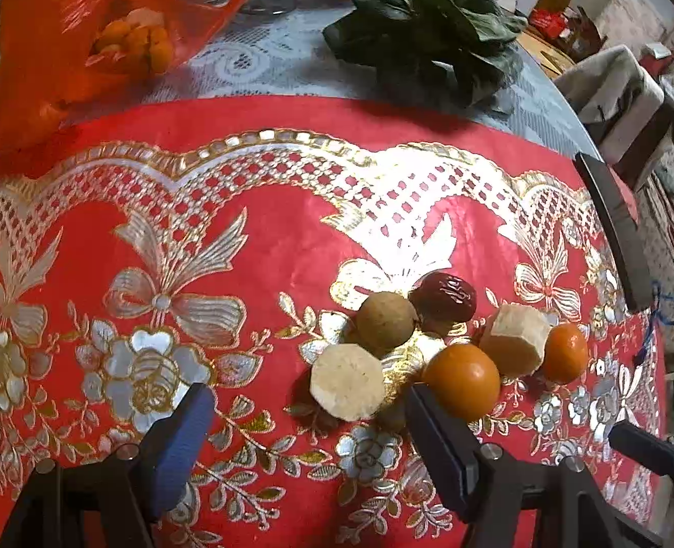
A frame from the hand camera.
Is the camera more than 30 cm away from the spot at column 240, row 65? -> no
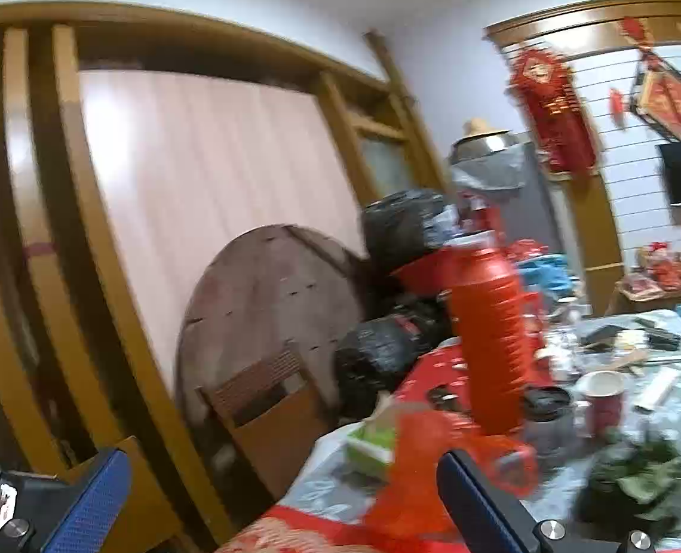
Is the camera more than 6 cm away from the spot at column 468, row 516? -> yes
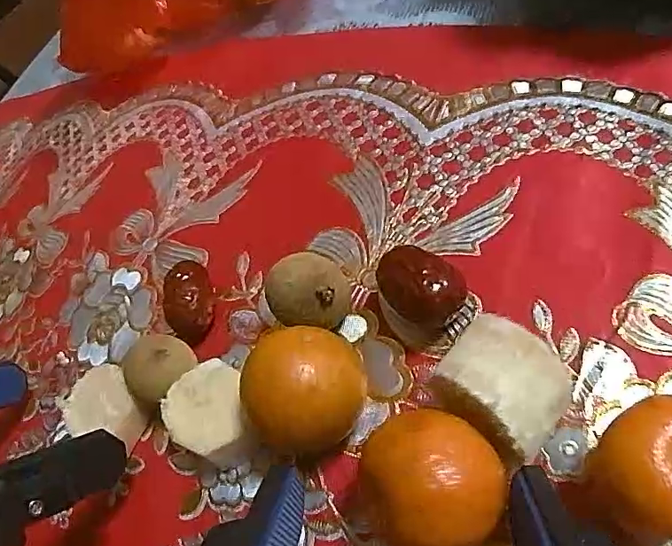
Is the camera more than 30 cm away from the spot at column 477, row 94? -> no
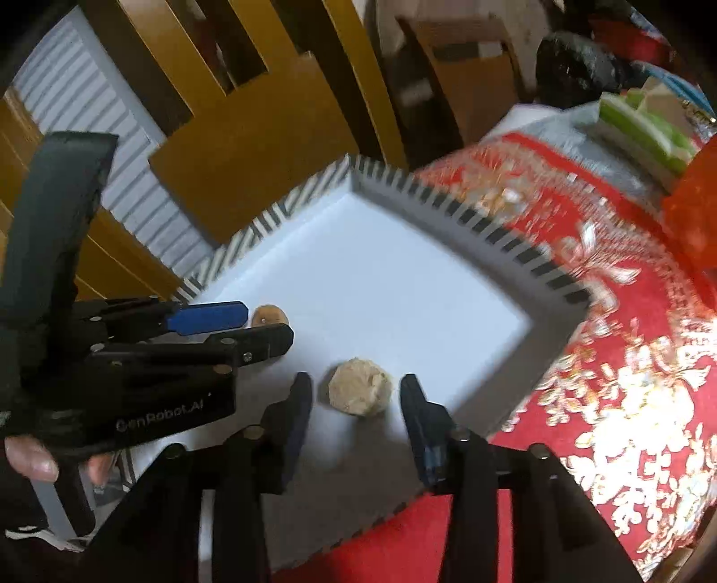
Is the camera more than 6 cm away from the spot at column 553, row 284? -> yes
